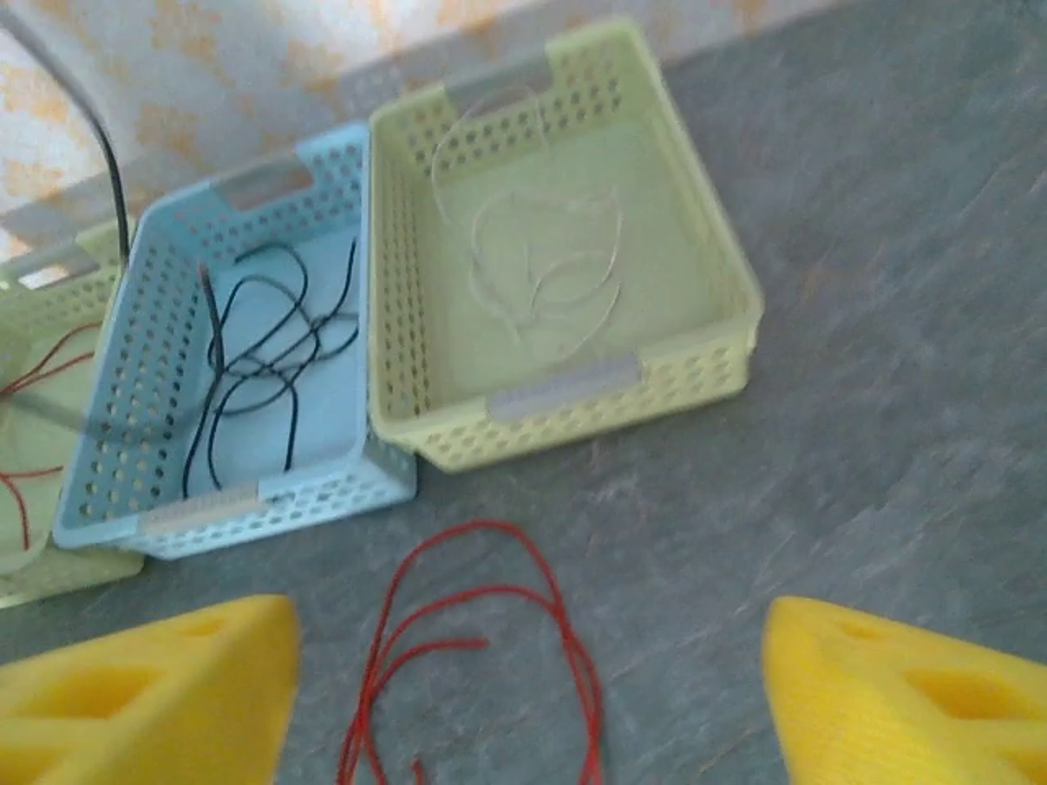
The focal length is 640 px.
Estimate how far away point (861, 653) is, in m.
0.072
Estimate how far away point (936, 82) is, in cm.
44.8
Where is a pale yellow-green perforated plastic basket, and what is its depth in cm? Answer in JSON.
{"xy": [56, 290], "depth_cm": 56.8}
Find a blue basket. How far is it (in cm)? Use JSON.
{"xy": [300, 200], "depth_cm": 52.7}
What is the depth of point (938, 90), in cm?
44.4
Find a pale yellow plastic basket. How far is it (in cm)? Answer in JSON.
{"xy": [651, 363], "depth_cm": 30.9}
